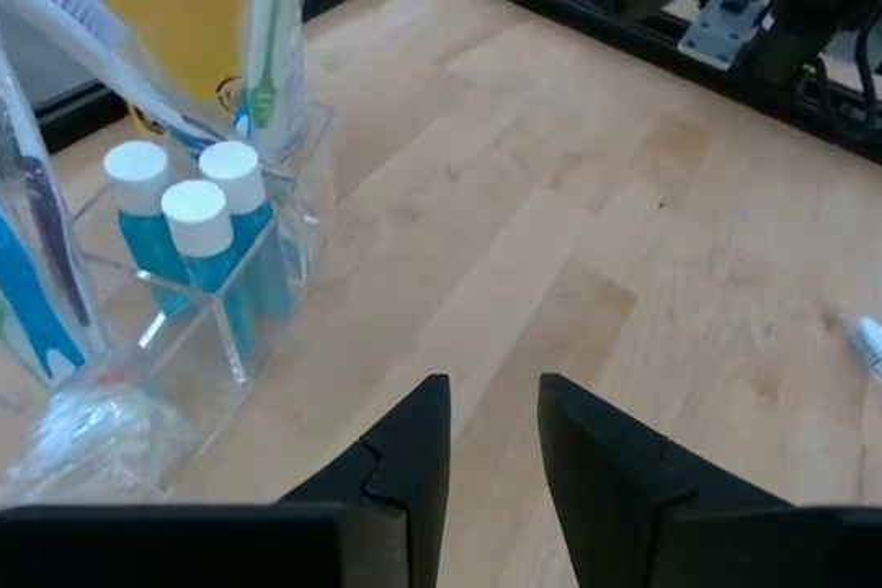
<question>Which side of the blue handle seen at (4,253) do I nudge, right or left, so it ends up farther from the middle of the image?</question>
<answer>Right</answer>
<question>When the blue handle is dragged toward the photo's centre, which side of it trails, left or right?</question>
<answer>Left</answer>
